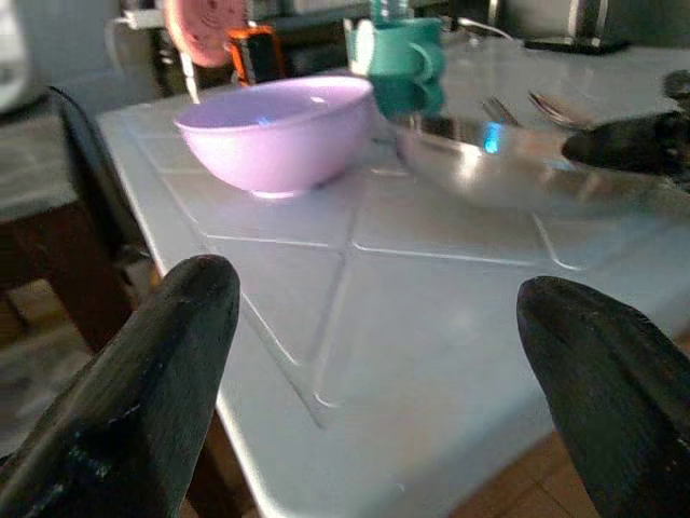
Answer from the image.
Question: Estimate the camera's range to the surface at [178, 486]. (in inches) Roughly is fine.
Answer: I'd say 3in.

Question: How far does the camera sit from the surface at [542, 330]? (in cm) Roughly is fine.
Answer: The surface at [542, 330] sits about 9cm away.

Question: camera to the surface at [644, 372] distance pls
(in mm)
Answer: That's 63mm.

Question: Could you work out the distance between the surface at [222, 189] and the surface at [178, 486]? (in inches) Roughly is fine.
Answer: It comes to 12in.

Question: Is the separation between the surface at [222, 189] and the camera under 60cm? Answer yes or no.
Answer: Yes.

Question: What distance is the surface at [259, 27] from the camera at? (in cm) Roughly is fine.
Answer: Somewhere near 66cm.

